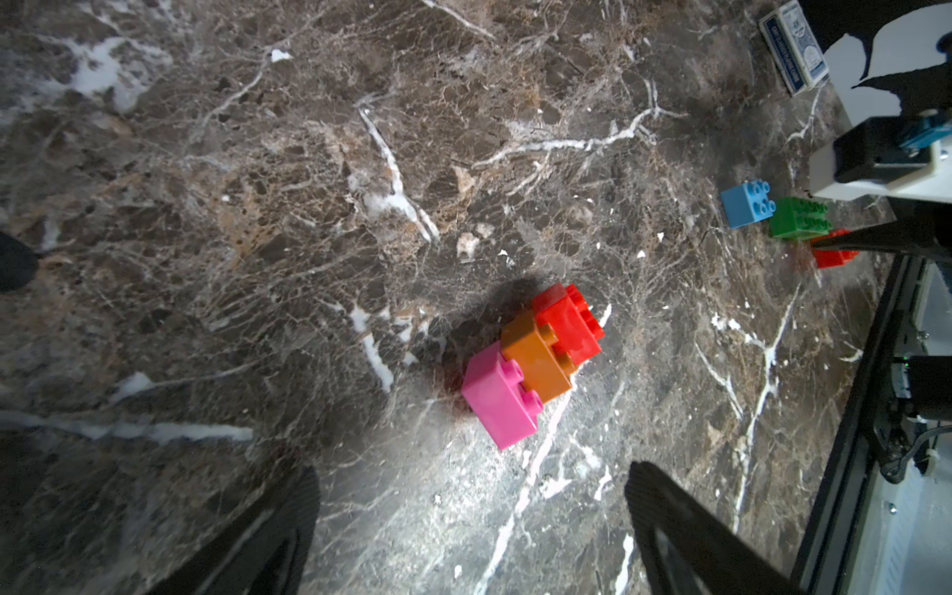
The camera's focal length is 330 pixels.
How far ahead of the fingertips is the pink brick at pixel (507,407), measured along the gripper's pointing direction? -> 1.7 in
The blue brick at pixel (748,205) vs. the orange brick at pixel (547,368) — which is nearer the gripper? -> the orange brick
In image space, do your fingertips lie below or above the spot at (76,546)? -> above
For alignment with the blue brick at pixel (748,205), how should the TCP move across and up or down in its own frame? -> right 9.3 in; up 0.8 in
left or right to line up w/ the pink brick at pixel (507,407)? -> right
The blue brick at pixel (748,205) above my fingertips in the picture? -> yes
